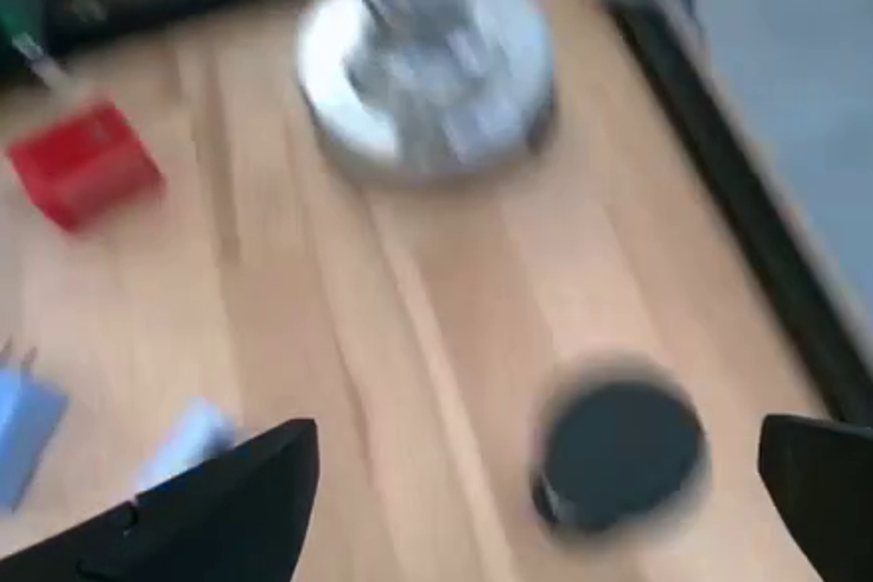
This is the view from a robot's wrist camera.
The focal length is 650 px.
[INFO] forward distance from the fingertips along the tool axis to the dark cylinder at (619,455): 0.059 meters
[INFO] planar gripper move to the dark cylinder at (619,455): right: 0.026 meters; down: 0.037 meters
